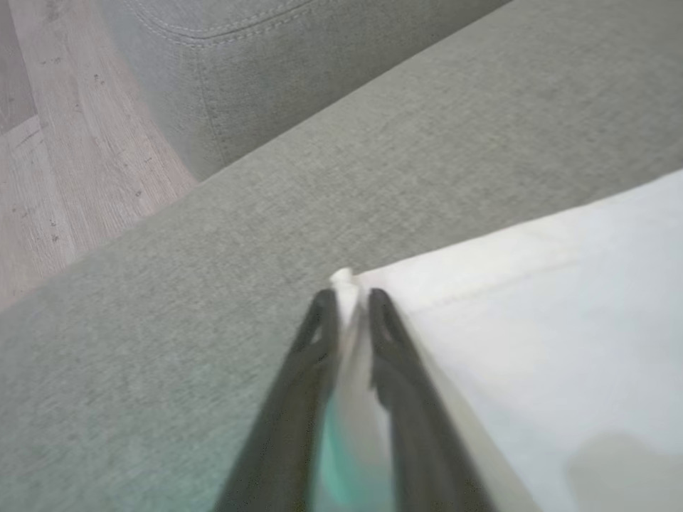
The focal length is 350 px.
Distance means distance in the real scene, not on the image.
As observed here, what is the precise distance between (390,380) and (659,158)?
4.16 inches

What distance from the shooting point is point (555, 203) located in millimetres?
100

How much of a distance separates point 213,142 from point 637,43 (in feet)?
0.82

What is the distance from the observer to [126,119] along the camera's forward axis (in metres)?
0.68

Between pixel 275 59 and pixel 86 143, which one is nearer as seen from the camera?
pixel 275 59

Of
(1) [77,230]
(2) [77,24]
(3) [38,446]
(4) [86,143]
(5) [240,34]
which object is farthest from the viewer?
(2) [77,24]

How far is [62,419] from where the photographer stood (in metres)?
0.10

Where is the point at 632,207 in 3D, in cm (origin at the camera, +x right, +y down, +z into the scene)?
(8.1, -1.4, 9.3)

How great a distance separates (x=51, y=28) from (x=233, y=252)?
1113 mm

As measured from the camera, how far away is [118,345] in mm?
109

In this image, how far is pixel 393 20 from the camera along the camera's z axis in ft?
0.80

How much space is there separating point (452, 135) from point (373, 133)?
0.093ft

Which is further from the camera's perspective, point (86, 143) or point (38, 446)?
point (86, 143)

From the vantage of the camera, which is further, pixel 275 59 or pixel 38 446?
pixel 275 59

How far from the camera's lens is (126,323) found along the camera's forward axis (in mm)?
113

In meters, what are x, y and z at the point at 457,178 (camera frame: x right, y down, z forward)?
(0.037, -0.025, 0.111)

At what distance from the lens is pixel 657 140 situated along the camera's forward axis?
0.10 meters

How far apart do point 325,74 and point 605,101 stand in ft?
0.59

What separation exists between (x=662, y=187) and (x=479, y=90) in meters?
0.07

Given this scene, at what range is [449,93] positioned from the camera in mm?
132

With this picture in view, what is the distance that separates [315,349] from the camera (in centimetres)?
7.7

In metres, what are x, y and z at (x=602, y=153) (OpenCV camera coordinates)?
(0.080, -0.032, 0.104)

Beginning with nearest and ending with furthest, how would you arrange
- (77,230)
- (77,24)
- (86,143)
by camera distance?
(77,230)
(86,143)
(77,24)
